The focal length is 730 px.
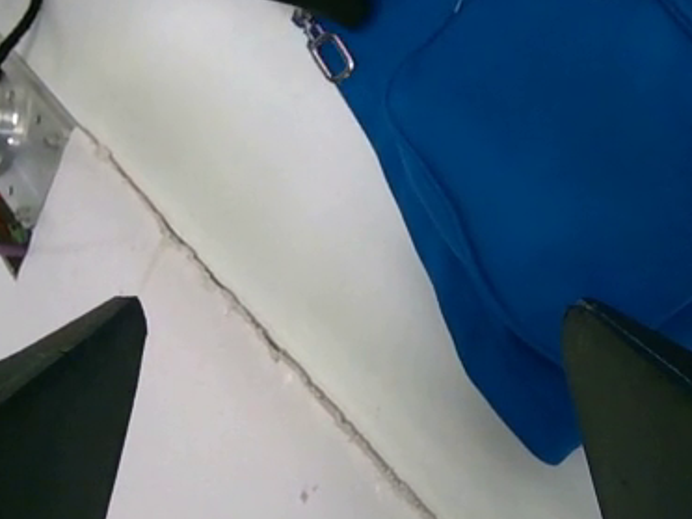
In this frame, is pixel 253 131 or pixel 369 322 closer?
pixel 369 322

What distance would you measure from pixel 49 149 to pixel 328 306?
0.266 m

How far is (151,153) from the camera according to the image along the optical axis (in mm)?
446

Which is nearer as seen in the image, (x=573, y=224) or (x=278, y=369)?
(x=573, y=224)

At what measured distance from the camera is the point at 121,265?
0.454 meters

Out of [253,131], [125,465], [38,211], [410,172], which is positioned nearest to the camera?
[410,172]

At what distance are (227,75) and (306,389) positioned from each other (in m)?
0.177

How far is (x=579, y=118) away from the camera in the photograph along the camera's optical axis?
25.4 centimetres

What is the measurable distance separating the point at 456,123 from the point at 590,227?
6.6 cm

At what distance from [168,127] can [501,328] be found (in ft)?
0.830

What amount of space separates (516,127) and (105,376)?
187 mm

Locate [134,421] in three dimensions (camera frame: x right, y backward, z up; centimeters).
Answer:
(-12.5, -44.6, -9.6)

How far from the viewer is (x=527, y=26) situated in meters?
0.266

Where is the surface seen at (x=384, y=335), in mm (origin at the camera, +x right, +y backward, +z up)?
(18, -339, -34)

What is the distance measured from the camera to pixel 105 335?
0.421 ft

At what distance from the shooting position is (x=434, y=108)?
0.289 m

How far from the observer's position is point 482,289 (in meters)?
0.273

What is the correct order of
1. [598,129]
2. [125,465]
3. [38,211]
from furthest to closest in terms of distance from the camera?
[38,211]
[125,465]
[598,129]

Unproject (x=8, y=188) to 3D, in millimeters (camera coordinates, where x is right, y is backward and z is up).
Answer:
(-247, -538, 52)

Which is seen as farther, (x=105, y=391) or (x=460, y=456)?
(x=460, y=456)

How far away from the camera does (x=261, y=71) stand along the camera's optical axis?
388 millimetres

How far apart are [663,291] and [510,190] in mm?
63

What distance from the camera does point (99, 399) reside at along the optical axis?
0.413 feet
